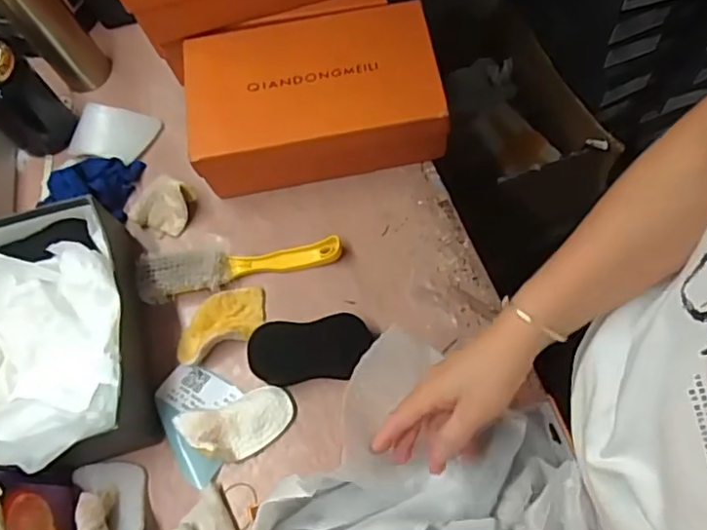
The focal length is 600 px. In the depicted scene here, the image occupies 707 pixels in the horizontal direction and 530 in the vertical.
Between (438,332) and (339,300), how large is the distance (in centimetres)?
11.6

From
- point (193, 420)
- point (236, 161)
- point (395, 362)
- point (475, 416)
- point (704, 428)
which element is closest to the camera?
point (704, 428)

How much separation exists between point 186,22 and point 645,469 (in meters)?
0.647

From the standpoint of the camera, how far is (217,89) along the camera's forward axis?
68.6cm

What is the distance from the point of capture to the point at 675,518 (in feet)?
1.142

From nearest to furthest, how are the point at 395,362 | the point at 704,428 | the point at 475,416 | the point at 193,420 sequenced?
the point at 704,428 < the point at 475,416 < the point at 395,362 < the point at 193,420

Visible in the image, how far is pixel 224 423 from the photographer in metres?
0.620

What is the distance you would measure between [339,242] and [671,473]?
421 mm

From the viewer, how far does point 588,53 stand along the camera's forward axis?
998mm

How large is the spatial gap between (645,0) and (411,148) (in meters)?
0.428

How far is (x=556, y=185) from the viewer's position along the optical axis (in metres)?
1.060

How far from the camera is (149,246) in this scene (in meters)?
0.740

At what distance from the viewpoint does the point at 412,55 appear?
0.678m

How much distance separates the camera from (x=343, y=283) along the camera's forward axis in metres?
0.686

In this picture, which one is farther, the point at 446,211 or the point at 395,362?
the point at 446,211

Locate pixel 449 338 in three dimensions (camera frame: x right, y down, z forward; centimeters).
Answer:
(10.3, 7.9, 64.3)

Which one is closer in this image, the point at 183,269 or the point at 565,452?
the point at 565,452

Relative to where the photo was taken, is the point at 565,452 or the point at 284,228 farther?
the point at 284,228

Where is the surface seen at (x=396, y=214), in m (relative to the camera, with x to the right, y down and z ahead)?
(0.051, -0.059, 0.712)

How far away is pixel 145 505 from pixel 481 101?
905mm

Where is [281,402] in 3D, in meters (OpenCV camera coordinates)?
(-0.075, 0.144, 0.634)

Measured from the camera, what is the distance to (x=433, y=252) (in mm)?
683

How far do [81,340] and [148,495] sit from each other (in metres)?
0.170
